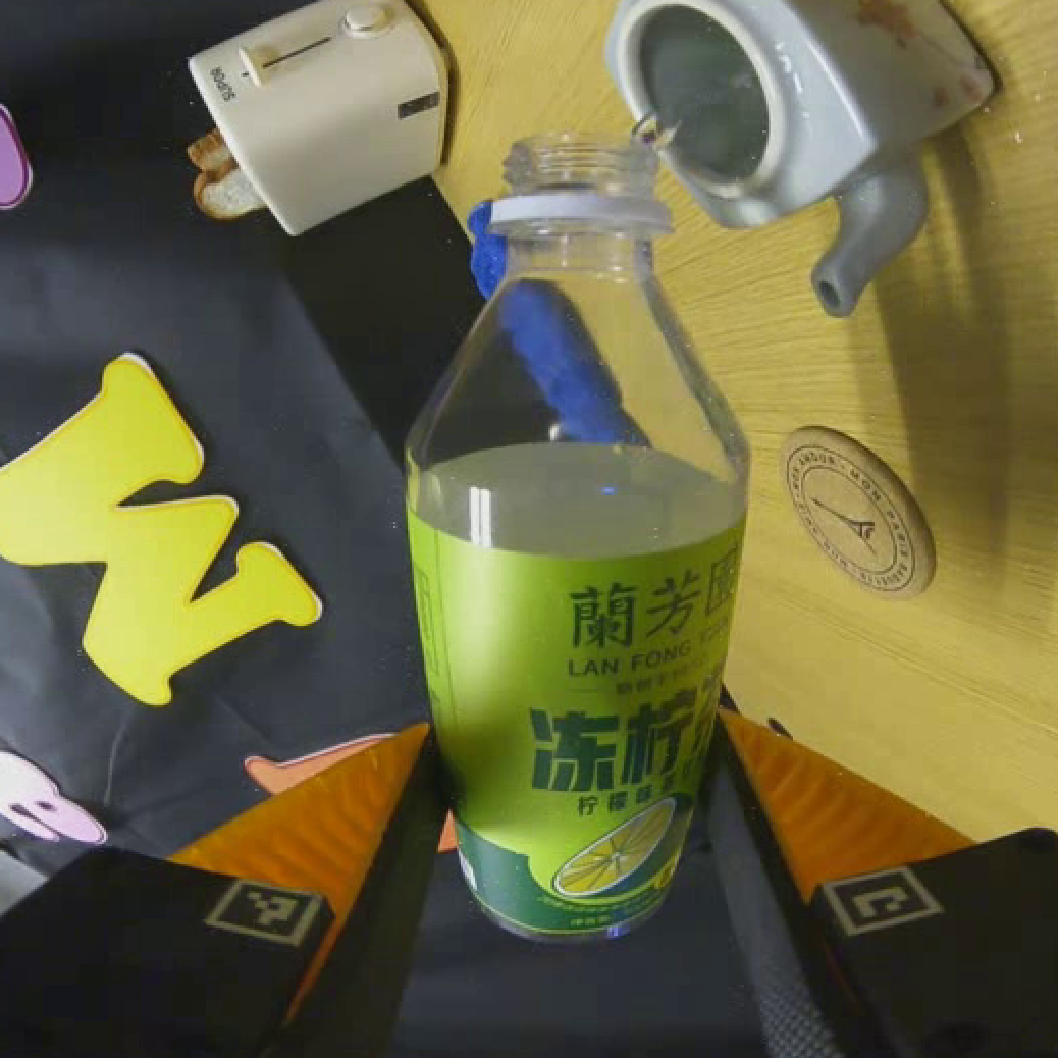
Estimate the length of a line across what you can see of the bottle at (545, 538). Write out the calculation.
Real span ≈ 5.4 cm
Endpoints: (410, 538), (741, 538)
Span in pixels = 741 - 410 = 331 px
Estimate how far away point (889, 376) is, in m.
0.21
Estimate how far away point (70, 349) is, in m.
0.47
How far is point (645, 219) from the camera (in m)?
0.10
